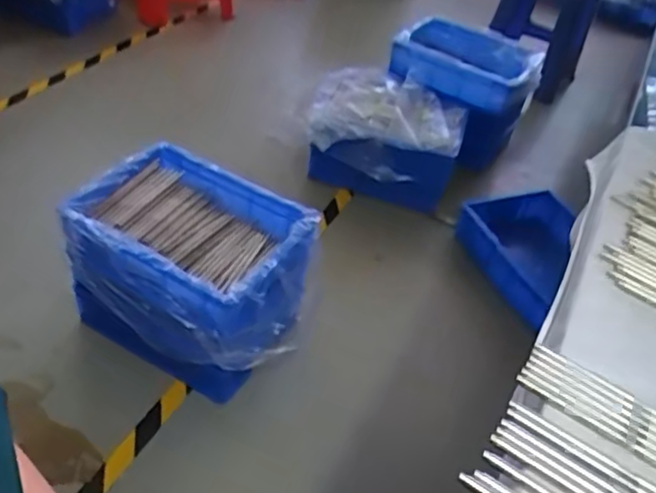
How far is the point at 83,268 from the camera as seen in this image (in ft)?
3.719

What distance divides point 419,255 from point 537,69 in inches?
23.52

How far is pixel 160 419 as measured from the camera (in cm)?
121.4

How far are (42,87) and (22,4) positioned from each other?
9.14 inches

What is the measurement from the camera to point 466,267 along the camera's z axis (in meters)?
1.578

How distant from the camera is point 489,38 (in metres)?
1.656

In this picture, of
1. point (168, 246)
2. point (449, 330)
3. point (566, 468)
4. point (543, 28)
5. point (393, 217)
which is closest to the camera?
point (566, 468)

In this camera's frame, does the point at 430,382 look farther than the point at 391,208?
No

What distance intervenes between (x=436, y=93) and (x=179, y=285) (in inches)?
35.03

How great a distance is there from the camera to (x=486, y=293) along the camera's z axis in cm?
152.9

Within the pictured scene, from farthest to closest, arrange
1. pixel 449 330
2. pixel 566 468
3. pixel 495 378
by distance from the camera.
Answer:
pixel 449 330 > pixel 495 378 > pixel 566 468

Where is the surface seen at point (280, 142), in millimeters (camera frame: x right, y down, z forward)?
(-132, -285, 1744)

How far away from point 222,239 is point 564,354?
79.7 cm

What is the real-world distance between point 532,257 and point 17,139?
4.475ft

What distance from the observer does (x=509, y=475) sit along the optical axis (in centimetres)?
41.7

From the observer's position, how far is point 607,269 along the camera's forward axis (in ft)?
1.885

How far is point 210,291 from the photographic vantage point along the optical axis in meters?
1.061

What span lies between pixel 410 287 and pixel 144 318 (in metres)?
0.702

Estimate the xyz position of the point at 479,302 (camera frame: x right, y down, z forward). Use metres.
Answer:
(0.362, 0.135, 1.520)

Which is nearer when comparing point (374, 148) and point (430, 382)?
point (430, 382)

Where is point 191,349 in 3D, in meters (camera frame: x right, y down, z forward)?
(-0.237, 0.179, 1.104)

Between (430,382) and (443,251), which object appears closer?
(430,382)

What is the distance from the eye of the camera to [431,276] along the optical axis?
5.224 ft
